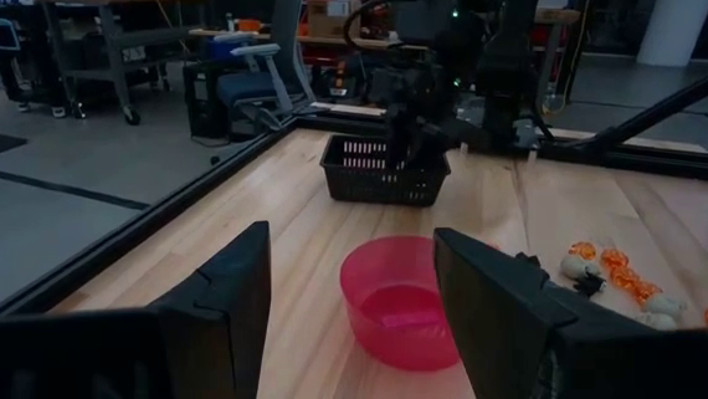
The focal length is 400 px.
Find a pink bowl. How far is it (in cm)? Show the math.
Location: (388, 274)
Endpoints: (381, 239), (411, 369)
Apparent size = sqrt((411 - 381)**2 + (369 - 239)**2) = 133 px
Physical size ~ 11.1 cm
Distance from the camera = focal length * physical size / apparent size = 400 * 11.1 / 133 = 33.4 cm
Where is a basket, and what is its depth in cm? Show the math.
Location: (363, 182)
Endpoints: (321, 166), (445, 175)
Apparent size = sqrt((445 - 321)**2 + (175 - 166)**2) = 124 px
Physical size ~ 14.7 cm
Distance from the camera = focal length * physical size / apparent size = 400 * 14.7 / 124 = 47.4 cm
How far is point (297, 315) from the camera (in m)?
0.334
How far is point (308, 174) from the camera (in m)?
0.592
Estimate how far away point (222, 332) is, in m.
0.062
